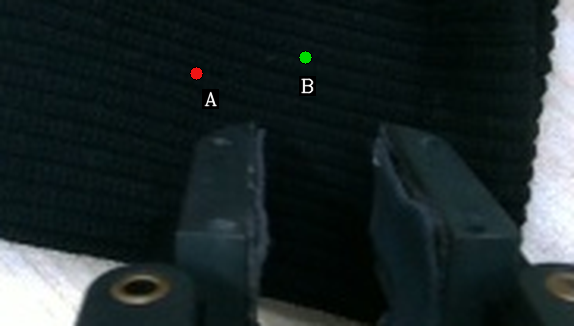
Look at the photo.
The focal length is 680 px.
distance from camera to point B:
10.0 cm
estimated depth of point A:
9.9 cm
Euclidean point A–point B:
1.6 cm
